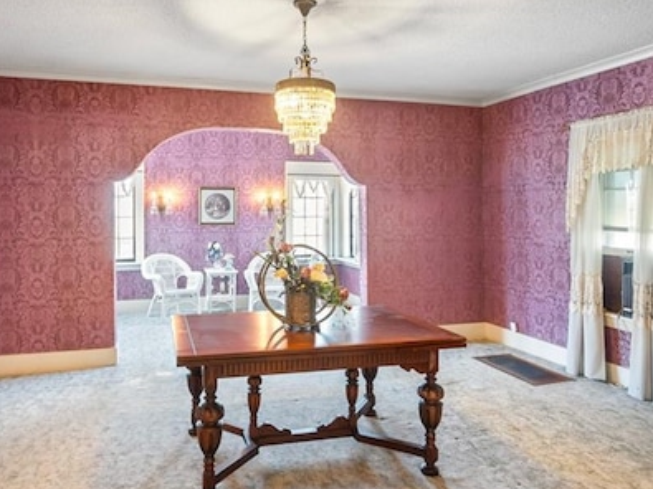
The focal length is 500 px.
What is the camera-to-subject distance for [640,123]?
13.2 ft

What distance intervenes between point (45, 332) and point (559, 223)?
4.75 metres

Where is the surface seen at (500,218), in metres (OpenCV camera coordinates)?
(1.82, -0.29, 5.59)

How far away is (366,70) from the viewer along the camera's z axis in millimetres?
4324

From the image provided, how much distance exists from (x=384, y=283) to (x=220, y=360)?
334cm

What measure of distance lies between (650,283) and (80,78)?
4.90 meters

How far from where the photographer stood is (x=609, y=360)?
177 inches

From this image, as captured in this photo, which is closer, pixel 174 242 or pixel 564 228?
pixel 564 228

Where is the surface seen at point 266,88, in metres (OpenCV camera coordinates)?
(-0.60, -1.54, 4.78)

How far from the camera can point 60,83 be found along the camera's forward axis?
4113 millimetres

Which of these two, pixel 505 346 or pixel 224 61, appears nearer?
pixel 224 61

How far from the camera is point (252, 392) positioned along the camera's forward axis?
9.15ft

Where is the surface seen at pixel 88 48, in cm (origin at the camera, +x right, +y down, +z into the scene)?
(-177, -146, 344)

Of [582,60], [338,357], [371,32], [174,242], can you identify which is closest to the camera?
[338,357]

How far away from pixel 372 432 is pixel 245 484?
0.95 meters

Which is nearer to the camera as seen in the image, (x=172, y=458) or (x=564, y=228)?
(x=172, y=458)

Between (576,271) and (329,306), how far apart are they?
257cm

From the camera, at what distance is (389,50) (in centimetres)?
376

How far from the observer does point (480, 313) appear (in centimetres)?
585

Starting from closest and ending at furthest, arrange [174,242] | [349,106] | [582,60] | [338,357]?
[338,357] < [582,60] < [349,106] < [174,242]

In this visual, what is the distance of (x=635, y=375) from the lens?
13.4ft

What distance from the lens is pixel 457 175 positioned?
5674 millimetres

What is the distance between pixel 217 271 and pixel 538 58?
477 cm
